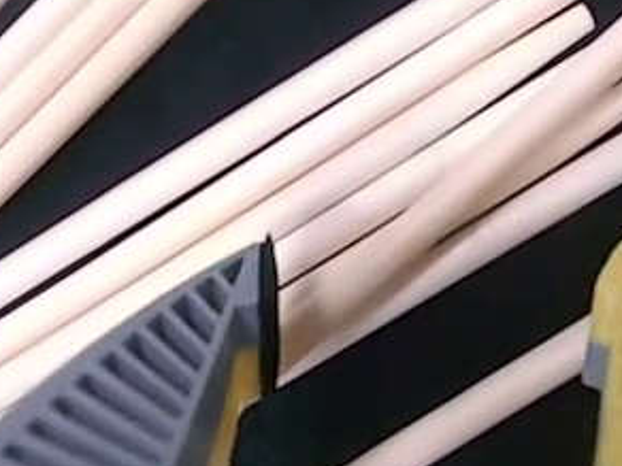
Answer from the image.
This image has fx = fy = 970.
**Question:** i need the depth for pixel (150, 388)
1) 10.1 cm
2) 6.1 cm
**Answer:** 1

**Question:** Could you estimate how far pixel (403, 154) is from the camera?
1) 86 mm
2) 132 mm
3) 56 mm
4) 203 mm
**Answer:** 2

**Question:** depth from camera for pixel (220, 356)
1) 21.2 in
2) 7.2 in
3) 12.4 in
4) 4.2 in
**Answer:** 4

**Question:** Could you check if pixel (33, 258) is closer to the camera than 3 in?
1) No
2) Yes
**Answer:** 1

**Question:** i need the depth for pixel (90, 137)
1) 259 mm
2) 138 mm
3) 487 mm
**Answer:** 2

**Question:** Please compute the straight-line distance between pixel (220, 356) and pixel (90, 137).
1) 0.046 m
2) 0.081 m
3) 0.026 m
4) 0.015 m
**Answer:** 1

